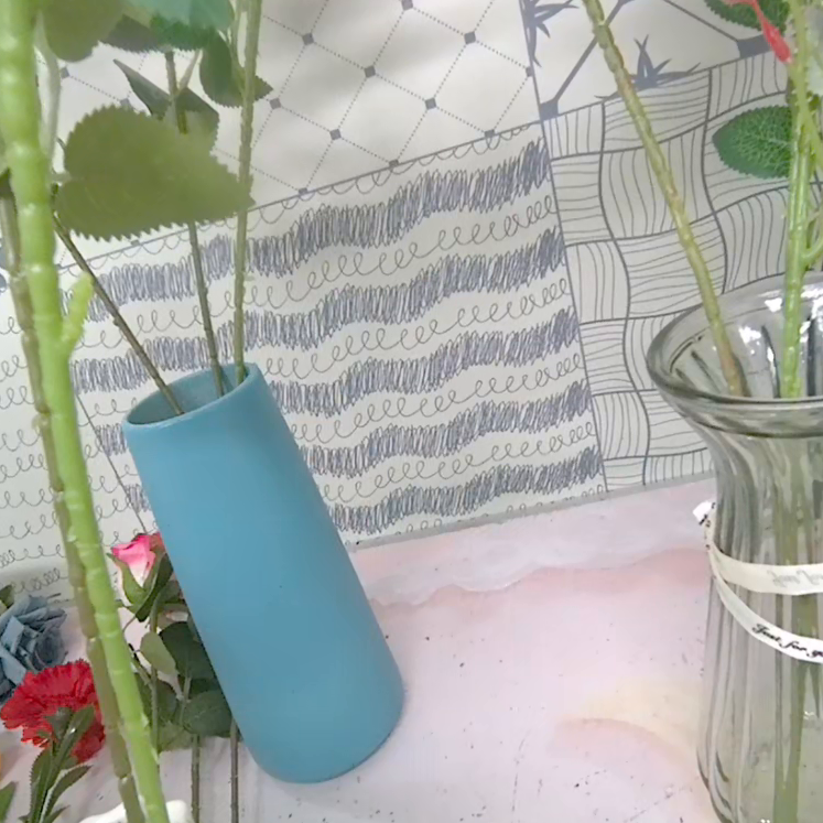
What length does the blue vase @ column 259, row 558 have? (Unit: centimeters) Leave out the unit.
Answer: 22.1
